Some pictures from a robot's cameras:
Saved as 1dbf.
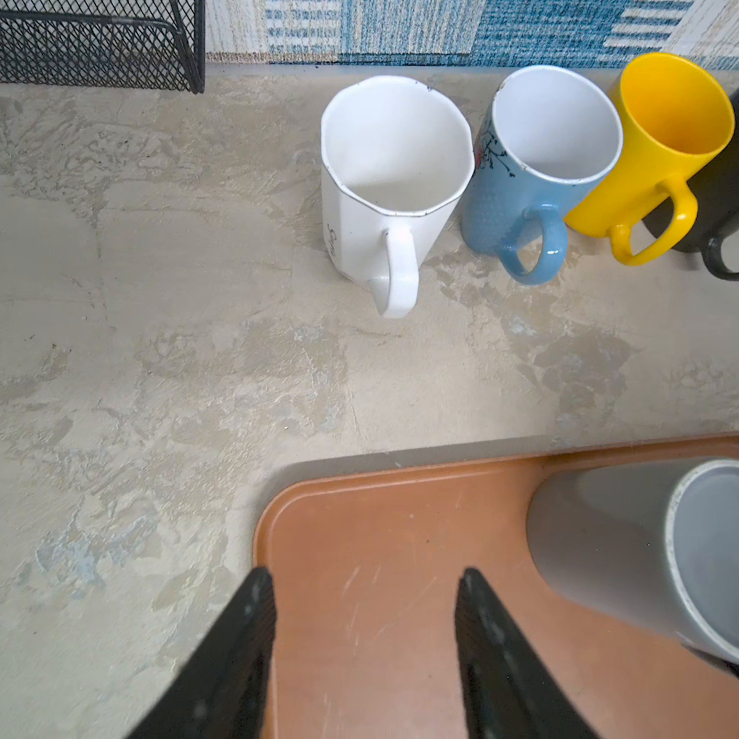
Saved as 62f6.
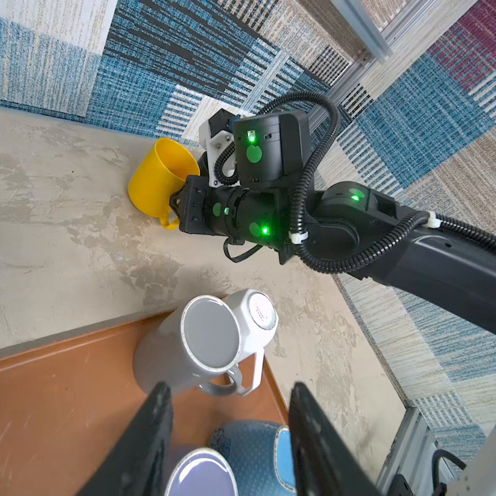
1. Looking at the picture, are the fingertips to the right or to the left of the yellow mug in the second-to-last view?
Left
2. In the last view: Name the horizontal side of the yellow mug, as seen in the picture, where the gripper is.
Right
